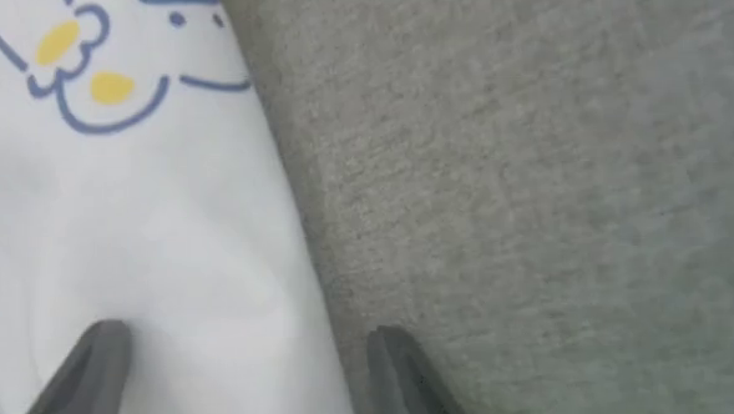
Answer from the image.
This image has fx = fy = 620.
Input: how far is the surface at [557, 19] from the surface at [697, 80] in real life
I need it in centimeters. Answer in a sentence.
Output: The distance of the surface at [697, 80] from the surface at [557, 19] is about 1.8 cm.
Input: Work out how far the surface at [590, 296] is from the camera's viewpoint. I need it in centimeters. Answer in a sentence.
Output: From where the picture was taken, the surface at [590, 296] is about 8.3 cm away.
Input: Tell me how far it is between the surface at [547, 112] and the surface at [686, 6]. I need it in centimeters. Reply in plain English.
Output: Straight-line distance, the surface at [547, 112] to the surface at [686, 6]: 1.7 cm.
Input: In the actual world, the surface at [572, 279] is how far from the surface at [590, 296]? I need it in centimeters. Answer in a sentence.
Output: The segment joining the surface at [572, 279] and the surface at [590, 296] has a length of 0.3 cm.
